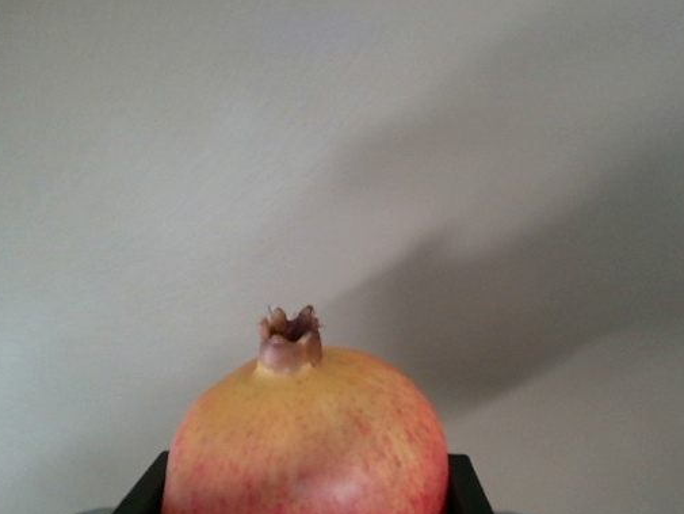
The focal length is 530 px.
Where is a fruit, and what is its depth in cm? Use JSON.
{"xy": [309, 469], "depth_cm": 11.6}
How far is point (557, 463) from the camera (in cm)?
25.3
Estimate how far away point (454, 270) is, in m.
0.236
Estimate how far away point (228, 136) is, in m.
0.234
